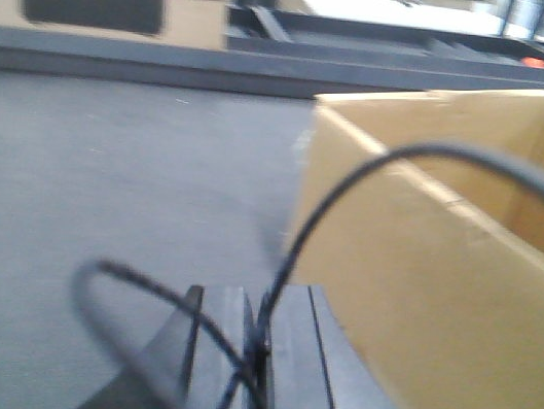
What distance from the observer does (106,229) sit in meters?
0.578

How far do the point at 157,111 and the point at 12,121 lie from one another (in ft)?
0.751

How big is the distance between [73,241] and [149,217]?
9.5 centimetres

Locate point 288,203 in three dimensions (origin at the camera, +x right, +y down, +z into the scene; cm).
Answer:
(2.2, -0.2, 69.1)

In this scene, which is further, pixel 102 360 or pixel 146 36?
pixel 146 36

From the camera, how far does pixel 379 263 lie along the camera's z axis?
0.375 meters

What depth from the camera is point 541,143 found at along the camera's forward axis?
606mm

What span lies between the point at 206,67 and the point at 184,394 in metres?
0.973

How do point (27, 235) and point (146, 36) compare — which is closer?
point (27, 235)

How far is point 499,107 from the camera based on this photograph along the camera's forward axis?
1.829 ft

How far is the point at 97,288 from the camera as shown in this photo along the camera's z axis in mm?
483

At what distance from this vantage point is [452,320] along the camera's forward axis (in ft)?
1.052

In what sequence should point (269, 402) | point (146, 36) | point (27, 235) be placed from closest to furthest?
1. point (269, 402)
2. point (27, 235)
3. point (146, 36)

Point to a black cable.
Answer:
(336, 192)

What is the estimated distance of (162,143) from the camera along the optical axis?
2.567 ft

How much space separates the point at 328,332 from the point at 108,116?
80.4 cm

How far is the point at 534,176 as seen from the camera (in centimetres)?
10.4

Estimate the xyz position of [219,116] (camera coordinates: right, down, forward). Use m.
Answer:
(-0.093, -0.155, 0.888)
